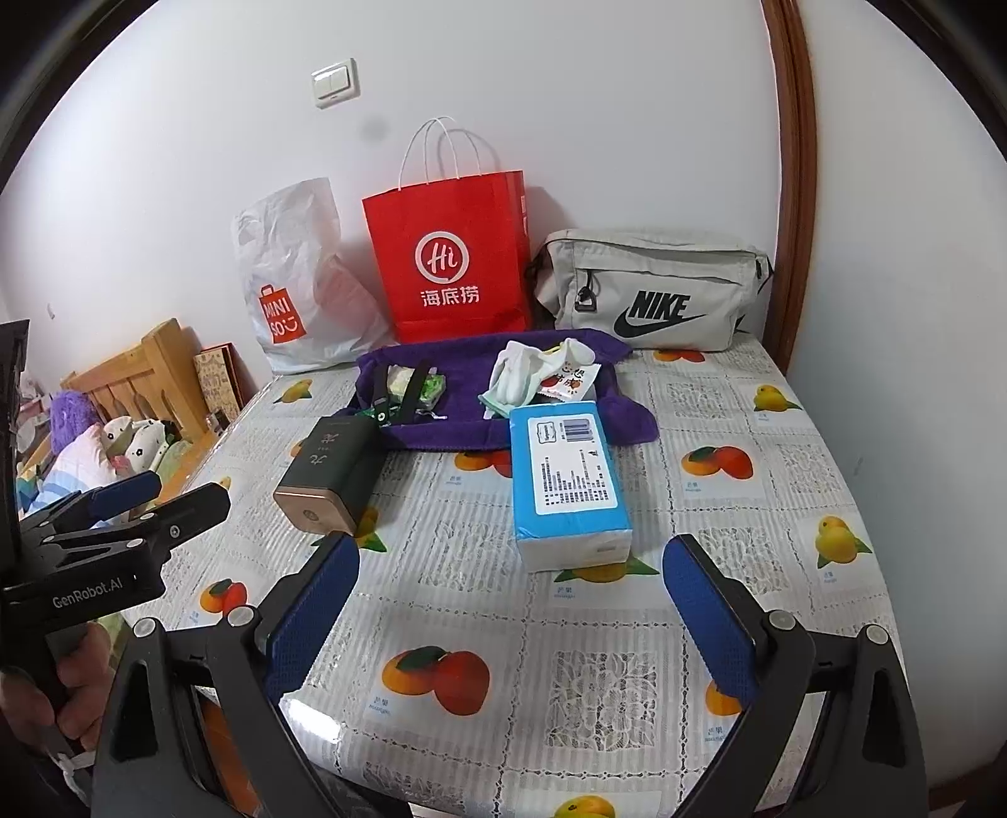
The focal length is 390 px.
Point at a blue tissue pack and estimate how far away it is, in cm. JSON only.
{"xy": [571, 521], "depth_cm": 28.0}
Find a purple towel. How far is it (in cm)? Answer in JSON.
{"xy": [466, 362], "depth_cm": 57.5}
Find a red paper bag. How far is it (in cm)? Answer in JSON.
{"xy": [449, 240], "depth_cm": 51.6}
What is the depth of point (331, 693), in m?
0.23
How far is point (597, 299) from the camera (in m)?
0.54
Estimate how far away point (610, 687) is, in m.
0.23
